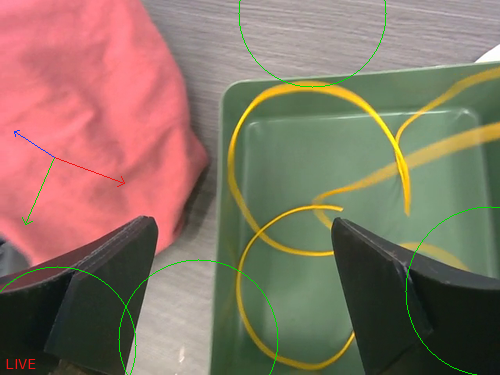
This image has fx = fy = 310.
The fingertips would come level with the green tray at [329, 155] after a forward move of 9 cm.
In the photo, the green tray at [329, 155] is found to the right of the gripper.
